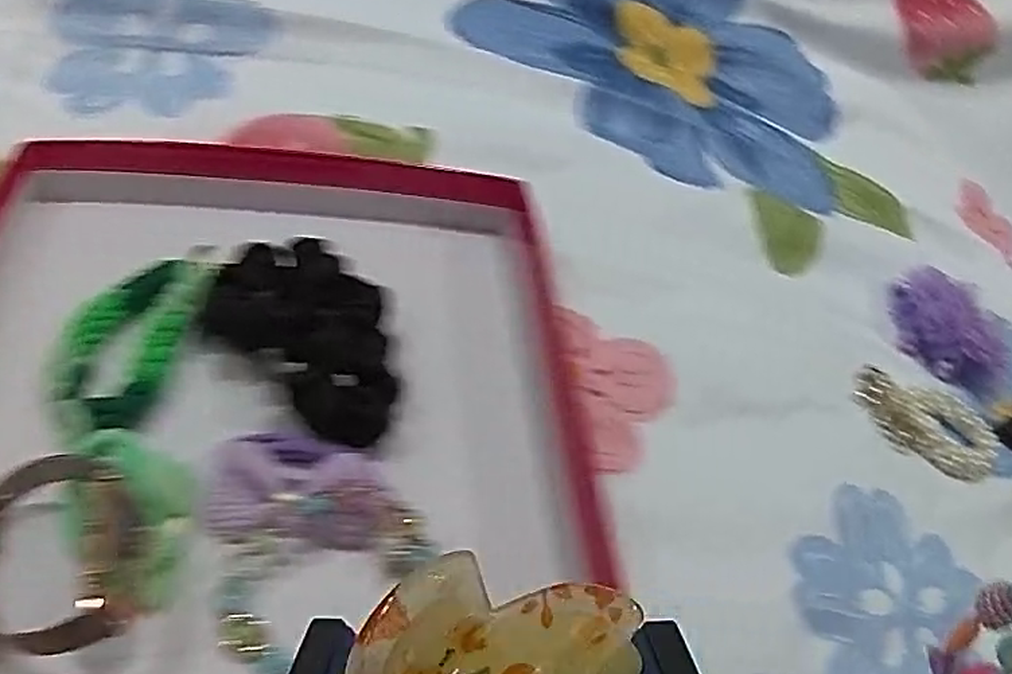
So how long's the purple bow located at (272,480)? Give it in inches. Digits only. 2.2
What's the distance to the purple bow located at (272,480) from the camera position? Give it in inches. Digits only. 9.3
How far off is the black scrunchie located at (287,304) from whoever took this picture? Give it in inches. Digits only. 10.6
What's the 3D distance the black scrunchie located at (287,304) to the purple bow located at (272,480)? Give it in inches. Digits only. 2.6
